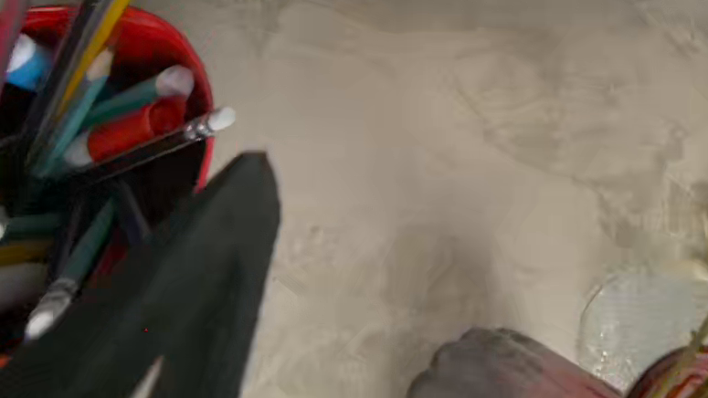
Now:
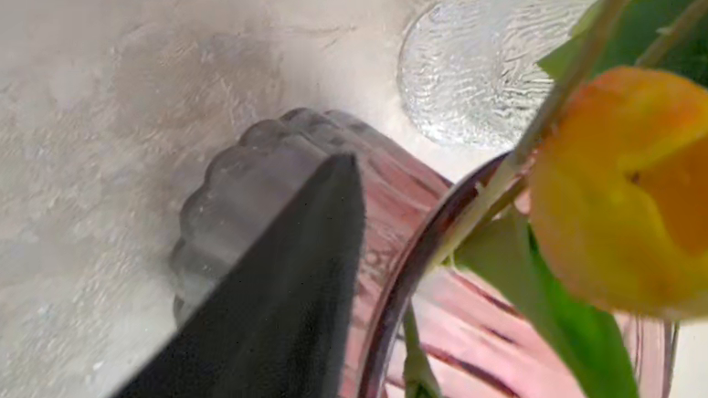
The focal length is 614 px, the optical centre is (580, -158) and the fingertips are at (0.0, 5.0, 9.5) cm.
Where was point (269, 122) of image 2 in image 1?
[482, 331]
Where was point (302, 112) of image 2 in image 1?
[509, 332]
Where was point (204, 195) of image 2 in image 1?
[428, 381]
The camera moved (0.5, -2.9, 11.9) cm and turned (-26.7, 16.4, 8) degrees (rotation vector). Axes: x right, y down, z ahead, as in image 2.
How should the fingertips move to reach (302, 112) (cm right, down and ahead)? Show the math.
Match in image 1: (509, 332)
Lens distortion: small, but non-square pixels can throw off triangulation
Depth ≈ 29.6 cm
Right of the camera ≈ -13.4 cm
Down from the camera ≈ 12.3 cm
Offset = (right, down, depth) − fingertips = (-13.4, 12.3, 29.6) − (0.0, 5.0, 9.5) = (-13.4, 7.3, 20.1) cm
Would the fingertips close on that exact spot? no
